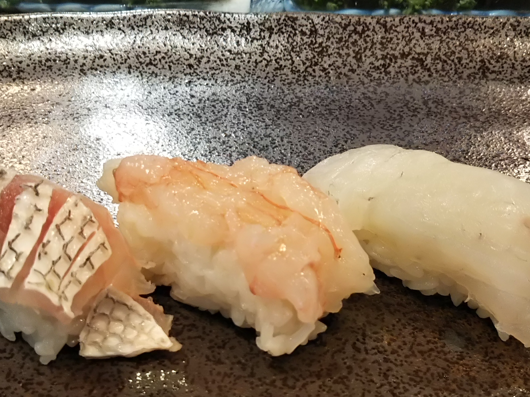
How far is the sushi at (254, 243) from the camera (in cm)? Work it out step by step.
Endpoints: (104, 164), (376, 292)
Physical size: about 7.0 cm
Apparent size = sqrt((376 - 104)^2 + (292 - 164)^2) = 301 px
Focal length: about 710 px
Depth = focal length * physical size / apparent size = 710 * 7.0 / 301 = 16.5 cm
